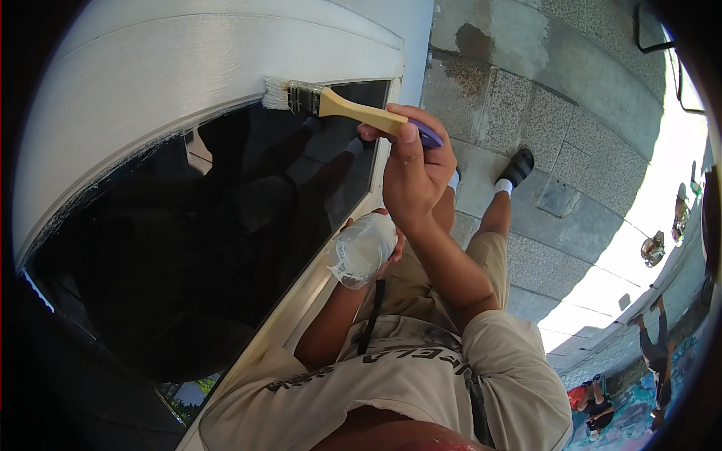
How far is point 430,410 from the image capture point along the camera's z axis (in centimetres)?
15.2

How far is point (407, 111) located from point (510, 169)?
0.982 metres

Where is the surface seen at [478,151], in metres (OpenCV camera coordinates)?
(0.541, -0.351, 0.995)

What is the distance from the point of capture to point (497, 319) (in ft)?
0.922

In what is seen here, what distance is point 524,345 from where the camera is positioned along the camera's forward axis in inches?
8.65

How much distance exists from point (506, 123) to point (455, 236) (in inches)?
28.24

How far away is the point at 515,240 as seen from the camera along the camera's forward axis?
1.173 m

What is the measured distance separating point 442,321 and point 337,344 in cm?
22.9

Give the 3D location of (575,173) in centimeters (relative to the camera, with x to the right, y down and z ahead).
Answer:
(105.7, -25.3, 79.6)

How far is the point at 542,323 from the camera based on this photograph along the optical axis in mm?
1443

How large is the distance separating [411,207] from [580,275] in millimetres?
1713

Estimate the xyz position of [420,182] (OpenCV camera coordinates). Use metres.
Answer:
(0.046, -0.036, 0.198)

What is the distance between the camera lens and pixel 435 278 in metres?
0.337

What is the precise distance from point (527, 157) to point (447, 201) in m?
0.494

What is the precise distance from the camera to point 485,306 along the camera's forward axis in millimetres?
364

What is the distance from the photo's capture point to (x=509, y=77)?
0.734 metres

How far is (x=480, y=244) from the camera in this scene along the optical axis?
60.7 cm

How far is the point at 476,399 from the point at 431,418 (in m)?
0.063
